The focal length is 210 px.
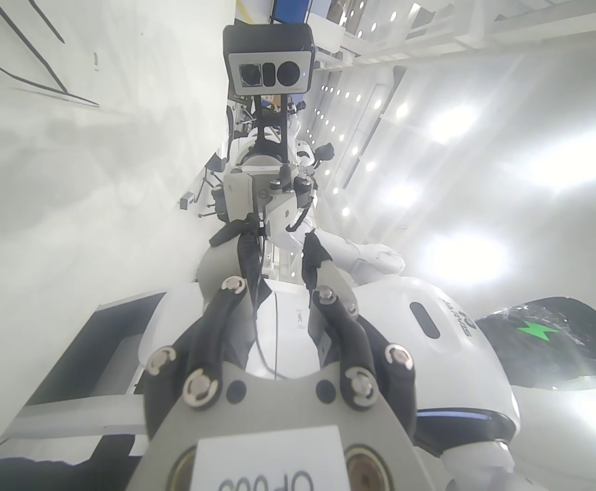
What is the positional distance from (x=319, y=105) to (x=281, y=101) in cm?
740.0

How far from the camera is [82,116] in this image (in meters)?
0.158

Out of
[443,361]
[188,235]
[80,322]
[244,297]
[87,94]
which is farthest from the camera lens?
[188,235]

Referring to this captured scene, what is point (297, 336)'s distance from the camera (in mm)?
334

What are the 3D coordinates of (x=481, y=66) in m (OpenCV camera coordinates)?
(3.570, -3.247, 3.796)

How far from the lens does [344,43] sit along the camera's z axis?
16.800 ft

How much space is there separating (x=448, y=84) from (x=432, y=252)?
342.3 cm

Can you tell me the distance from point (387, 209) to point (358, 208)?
87.3 centimetres

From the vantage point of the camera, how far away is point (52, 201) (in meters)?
0.148

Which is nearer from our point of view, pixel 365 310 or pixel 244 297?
pixel 244 297

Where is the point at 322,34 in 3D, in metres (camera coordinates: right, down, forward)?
(0.824, -4.831, 4.773)

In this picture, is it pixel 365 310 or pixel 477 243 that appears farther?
pixel 477 243

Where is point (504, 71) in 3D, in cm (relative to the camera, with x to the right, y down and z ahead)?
(368.6, -292.9, 351.5)

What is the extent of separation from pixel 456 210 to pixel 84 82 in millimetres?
5023

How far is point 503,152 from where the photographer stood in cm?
342.1

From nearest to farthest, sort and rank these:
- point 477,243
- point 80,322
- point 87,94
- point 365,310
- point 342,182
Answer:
point 87,94 < point 80,322 < point 365,310 < point 477,243 < point 342,182

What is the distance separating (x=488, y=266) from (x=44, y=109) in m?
4.883

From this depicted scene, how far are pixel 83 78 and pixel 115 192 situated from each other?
0.309 feet

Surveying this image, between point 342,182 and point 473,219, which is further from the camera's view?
point 342,182

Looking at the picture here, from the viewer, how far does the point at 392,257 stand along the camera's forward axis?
56.2 cm

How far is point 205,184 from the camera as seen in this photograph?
299.4 centimetres

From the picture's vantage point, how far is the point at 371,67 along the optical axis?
545.0cm

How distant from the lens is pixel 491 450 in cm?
30.8
